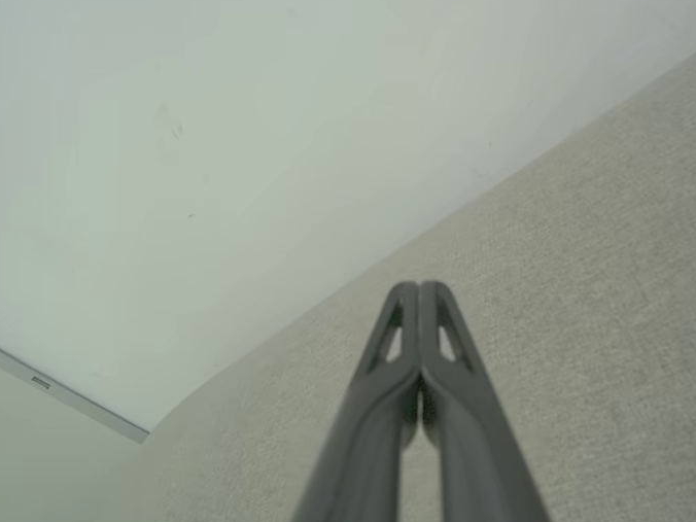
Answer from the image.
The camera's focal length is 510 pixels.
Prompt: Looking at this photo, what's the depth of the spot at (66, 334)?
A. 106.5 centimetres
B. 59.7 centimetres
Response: A

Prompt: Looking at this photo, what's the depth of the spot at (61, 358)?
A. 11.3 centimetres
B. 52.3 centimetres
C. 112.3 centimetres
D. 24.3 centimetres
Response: C

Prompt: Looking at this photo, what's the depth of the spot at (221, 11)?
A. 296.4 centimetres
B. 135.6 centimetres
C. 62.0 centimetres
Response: C

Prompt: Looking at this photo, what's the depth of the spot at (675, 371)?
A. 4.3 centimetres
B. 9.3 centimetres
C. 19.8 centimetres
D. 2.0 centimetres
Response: C

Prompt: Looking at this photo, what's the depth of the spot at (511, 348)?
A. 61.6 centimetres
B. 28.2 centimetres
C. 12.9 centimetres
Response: B

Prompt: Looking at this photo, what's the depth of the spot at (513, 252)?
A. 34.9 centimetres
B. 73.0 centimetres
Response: A

